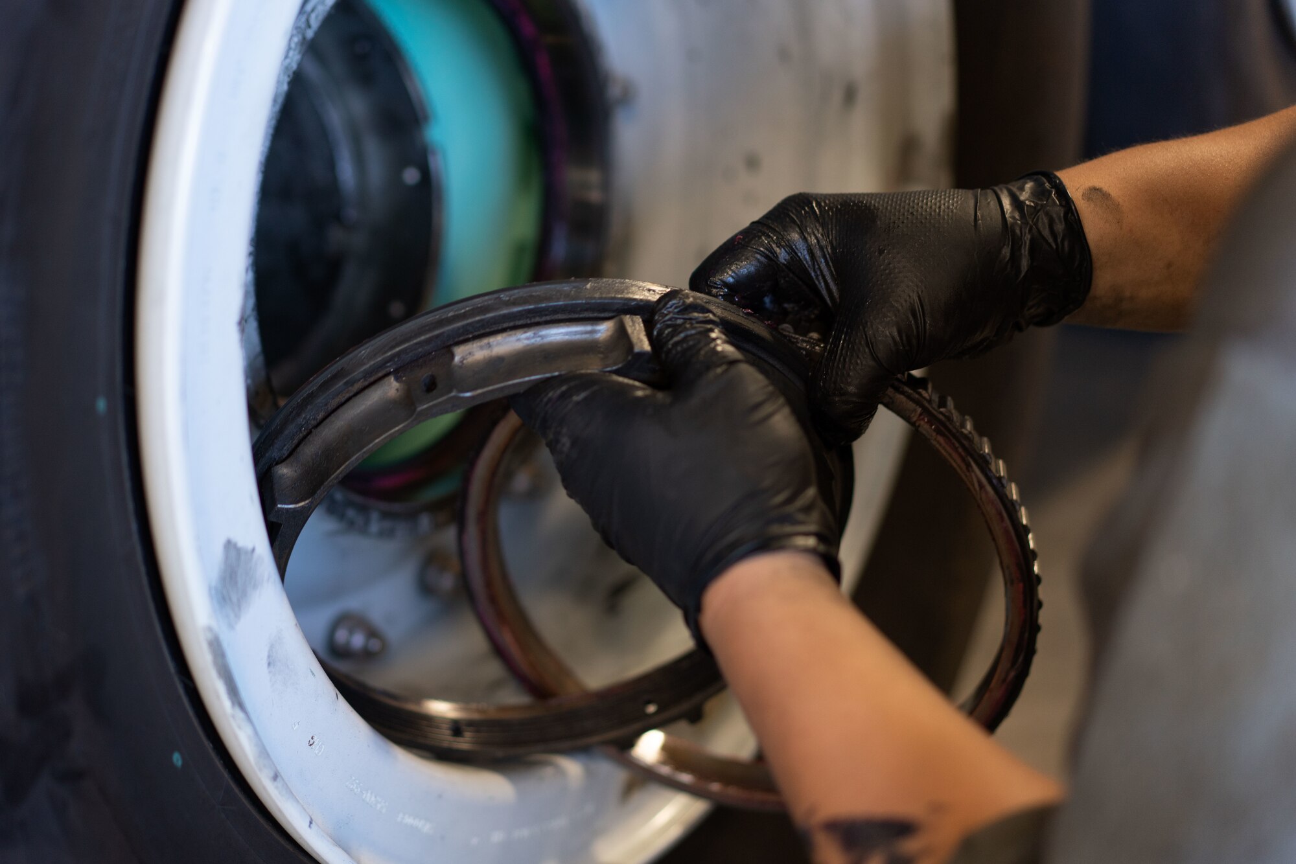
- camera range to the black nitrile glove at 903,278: 52.5cm
